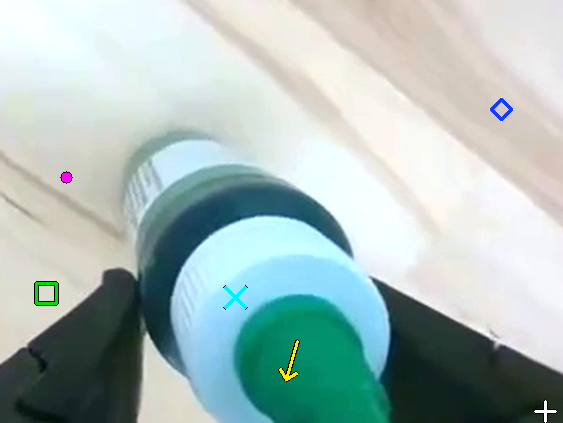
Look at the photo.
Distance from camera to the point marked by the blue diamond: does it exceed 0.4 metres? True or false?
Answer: false
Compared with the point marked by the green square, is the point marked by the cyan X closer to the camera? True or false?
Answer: true
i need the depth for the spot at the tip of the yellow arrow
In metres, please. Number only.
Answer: 0.066
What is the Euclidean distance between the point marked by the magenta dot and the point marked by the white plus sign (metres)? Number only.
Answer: 0.126
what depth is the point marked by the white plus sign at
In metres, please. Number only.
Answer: 0.065
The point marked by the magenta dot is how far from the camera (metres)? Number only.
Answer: 0.154
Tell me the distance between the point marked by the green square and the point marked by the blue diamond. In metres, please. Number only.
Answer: 0.144
